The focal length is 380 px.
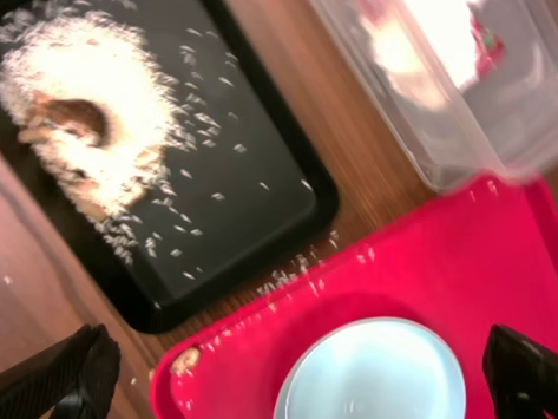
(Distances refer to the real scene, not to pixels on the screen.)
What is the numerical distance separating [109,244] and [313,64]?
22.6 centimetres

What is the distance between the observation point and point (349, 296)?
0.349 m

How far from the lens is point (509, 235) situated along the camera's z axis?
0.366m

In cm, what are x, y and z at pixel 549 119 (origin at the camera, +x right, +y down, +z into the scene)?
(24.4, -8.1, 32.9)

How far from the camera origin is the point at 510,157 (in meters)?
0.267

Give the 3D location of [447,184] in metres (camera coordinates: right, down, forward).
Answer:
(0.154, -0.023, 0.342)

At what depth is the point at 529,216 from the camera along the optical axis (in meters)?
0.367

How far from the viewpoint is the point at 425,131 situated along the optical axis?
1.094 ft

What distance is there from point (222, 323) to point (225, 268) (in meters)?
0.048

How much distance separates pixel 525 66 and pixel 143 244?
0.385 metres

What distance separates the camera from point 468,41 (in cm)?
30.9

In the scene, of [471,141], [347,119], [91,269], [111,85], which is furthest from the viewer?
[347,119]

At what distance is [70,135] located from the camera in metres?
0.300

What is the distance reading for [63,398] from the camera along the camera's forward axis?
0.079m

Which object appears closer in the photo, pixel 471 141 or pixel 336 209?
pixel 471 141

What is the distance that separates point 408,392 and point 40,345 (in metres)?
0.327

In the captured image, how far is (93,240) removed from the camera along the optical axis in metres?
0.306

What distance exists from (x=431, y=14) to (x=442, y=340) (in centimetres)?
29.4

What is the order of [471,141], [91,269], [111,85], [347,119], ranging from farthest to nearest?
1. [347,119]
2. [111,85]
3. [91,269]
4. [471,141]

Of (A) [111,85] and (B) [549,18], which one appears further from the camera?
(B) [549,18]

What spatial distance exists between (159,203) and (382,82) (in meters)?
0.216

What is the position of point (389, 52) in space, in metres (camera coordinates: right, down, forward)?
(0.091, -0.129, 0.308)

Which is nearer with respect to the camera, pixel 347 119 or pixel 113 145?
pixel 113 145
